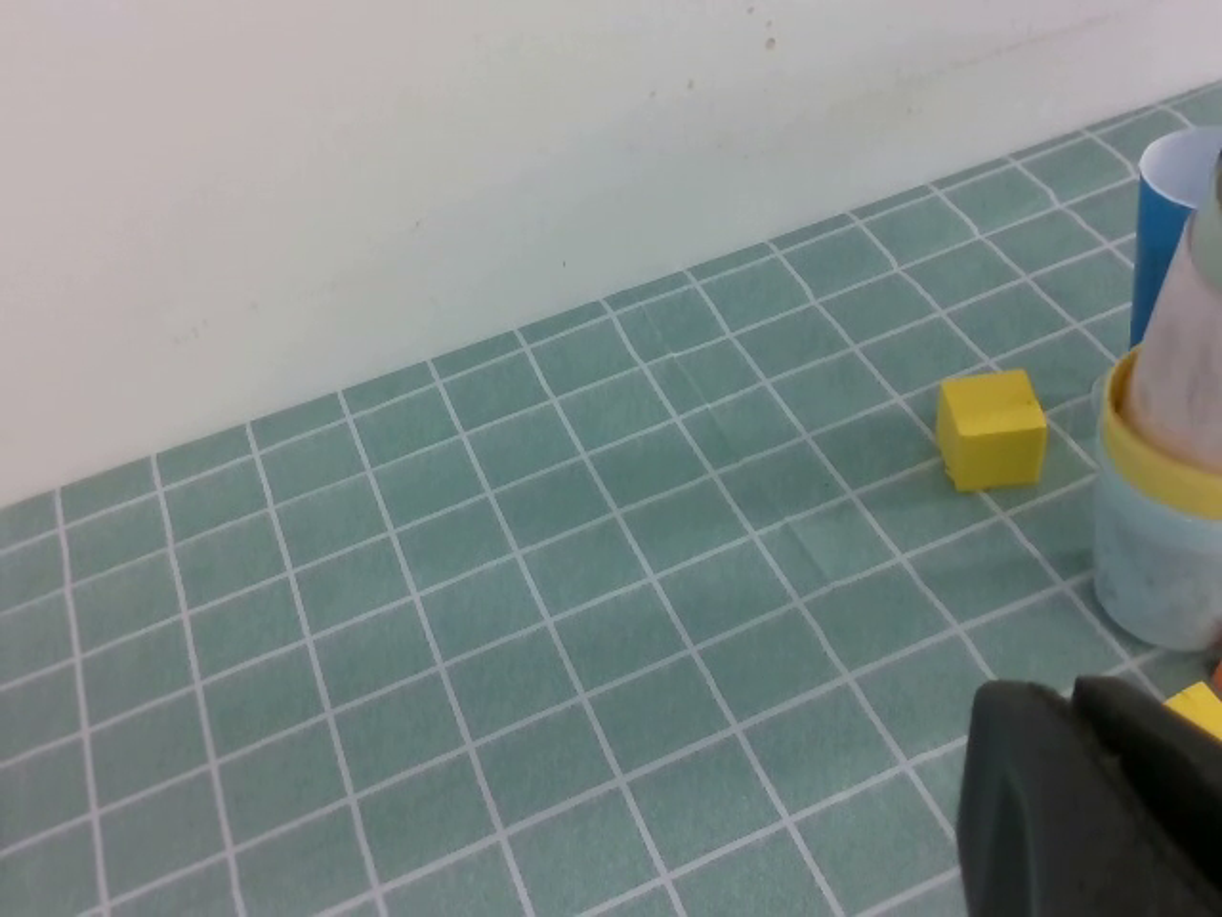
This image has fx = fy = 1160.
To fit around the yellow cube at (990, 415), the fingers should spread 46 millimetres.
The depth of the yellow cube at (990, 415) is 488 millimetres.
